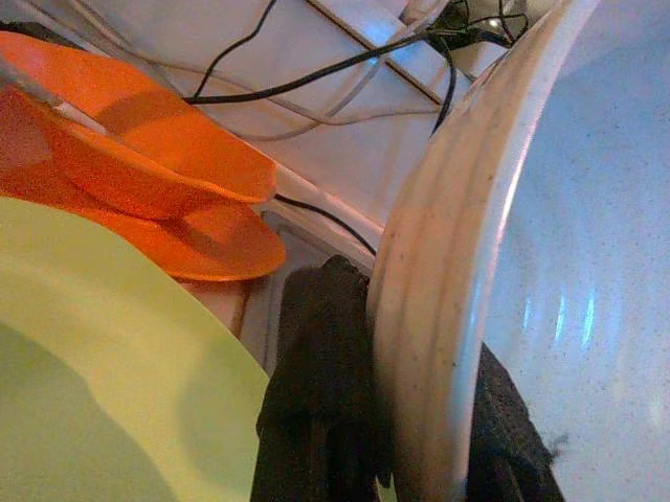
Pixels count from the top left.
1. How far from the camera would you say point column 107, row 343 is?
18.3 cm
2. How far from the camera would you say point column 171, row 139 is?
35.9 cm
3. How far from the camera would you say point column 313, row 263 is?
43.3 cm
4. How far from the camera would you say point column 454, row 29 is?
45.7 cm
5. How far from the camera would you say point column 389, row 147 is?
50.6 cm
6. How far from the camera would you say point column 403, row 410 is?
6.0 cm
